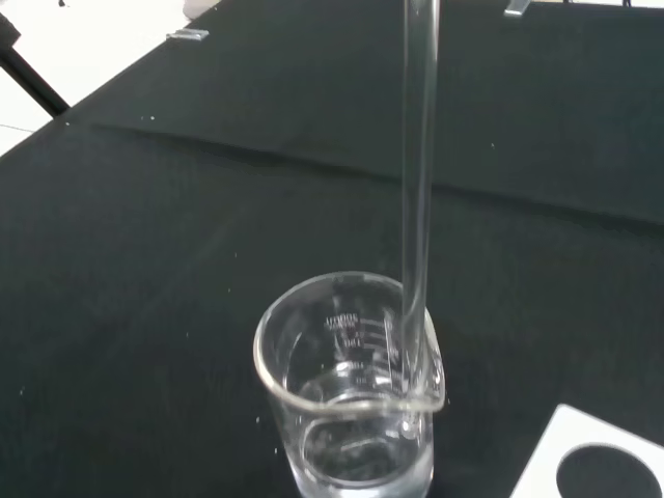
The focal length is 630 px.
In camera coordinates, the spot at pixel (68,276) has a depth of 16.7 in.
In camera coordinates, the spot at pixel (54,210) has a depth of 19.0 in.
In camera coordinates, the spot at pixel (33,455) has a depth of 12.8 in.
